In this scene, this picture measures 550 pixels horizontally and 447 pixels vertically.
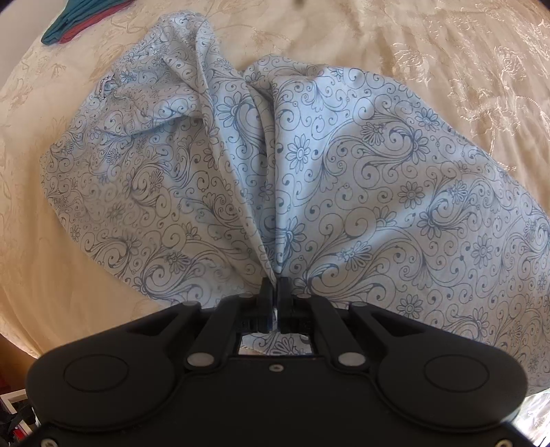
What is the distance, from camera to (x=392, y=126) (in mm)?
157

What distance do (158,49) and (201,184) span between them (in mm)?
167

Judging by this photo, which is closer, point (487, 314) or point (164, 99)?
point (487, 314)

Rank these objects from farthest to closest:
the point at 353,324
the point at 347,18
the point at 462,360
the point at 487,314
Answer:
the point at 347,18, the point at 487,314, the point at 353,324, the point at 462,360

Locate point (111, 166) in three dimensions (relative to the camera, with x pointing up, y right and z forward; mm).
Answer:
(53, -151, 195)

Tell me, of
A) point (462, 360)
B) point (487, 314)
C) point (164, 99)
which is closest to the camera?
point (462, 360)

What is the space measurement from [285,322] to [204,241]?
3.70 inches

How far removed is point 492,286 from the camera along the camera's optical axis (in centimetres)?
13.8

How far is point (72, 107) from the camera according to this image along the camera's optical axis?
0.22 meters

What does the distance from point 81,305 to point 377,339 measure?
0.792ft

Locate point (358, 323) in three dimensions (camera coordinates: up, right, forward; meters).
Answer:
(-0.034, 0.028, 0.081)

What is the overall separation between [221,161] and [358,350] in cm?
13.3

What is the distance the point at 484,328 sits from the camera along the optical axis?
0.14m

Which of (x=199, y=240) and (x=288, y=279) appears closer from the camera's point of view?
(x=288, y=279)

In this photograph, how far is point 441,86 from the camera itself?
181 millimetres

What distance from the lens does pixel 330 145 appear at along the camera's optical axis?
0.529ft

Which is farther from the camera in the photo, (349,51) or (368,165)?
(349,51)

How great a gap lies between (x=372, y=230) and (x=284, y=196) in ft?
0.19

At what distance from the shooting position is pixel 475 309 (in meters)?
0.14

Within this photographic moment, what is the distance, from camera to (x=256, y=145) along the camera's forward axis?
16.1 centimetres

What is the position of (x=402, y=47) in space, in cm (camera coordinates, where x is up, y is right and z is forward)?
(17.8, 12.6, 19.0)

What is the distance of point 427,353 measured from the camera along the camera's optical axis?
2.19 inches

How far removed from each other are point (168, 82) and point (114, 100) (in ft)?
0.24
